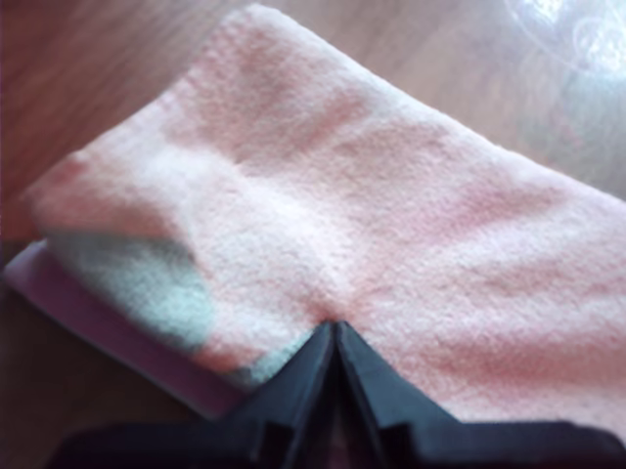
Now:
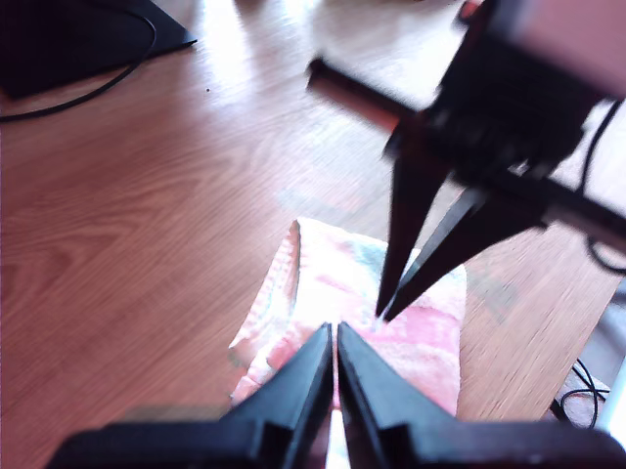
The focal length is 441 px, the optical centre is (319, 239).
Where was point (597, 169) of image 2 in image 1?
out of view
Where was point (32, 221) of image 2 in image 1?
out of view
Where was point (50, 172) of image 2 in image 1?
out of view
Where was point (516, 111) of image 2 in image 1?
out of view
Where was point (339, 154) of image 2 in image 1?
out of view
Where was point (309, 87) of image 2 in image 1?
out of view
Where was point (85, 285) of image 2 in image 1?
out of view
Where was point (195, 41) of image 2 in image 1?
out of view
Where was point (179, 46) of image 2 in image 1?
out of view
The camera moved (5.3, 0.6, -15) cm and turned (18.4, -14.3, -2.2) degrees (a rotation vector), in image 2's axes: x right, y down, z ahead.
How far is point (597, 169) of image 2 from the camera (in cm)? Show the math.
In image 1: out of view, so can't triangulate
Depth ≈ 41.5 cm
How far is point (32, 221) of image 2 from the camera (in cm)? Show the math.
In image 1: out of view, so can't triangulate
Depth ≈ 29.5 cm
